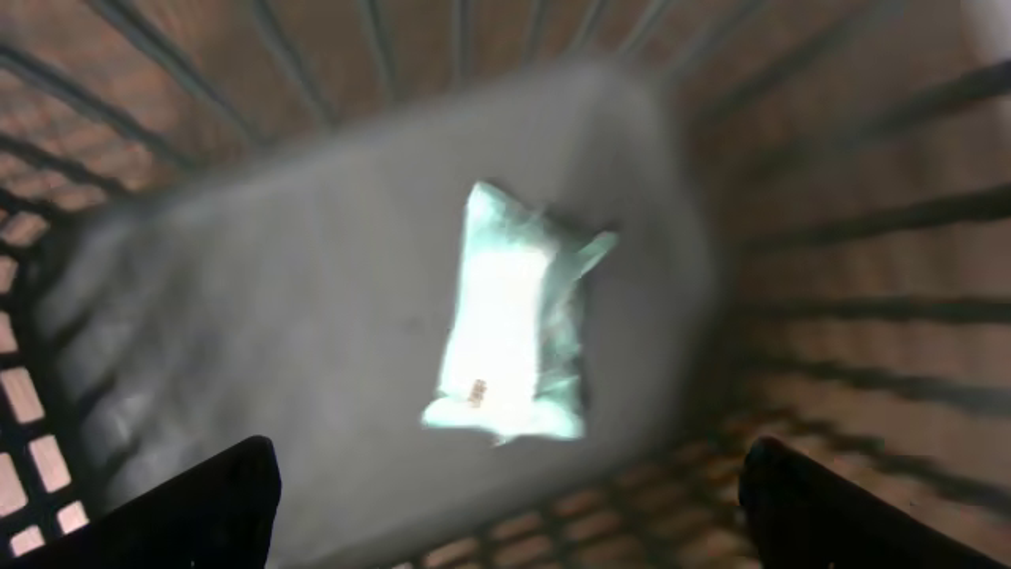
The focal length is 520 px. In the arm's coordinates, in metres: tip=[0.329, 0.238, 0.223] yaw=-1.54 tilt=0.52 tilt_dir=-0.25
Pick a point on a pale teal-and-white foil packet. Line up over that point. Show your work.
Pale teal-and-white foil packet: pixel (514, 316)
Spot straight below the gripper: (453, 357)
Gap right in the image ≈ 0.034 m
Gap up in the image ≈ 0.024 m
Image right, in the arm's axes = (cos(yaw), sin(yaw)) = (cos(-1.54), sin(-1.54)) = (0.031, -1.000)
Image up, in the arm's axes = (-sin(yaw), cos(yaw)) = (1.000, 0.031)
Move = gap right * image right + gap up * image up = 0.034 * (0.031, -1.000) + 0.024 * (1.000, 0.031) = (0.025, -0.033) m
Target = tip + move = (0.329, 0.238) + (0.025, -0.033) = (0.354, 0.205) m
Length of the move = sqrt(0.025^2 + (-0.033)^2) = 0.041 m
Lined up to begin with (within 0.02 m)? 0.041 >= 0.02, so no
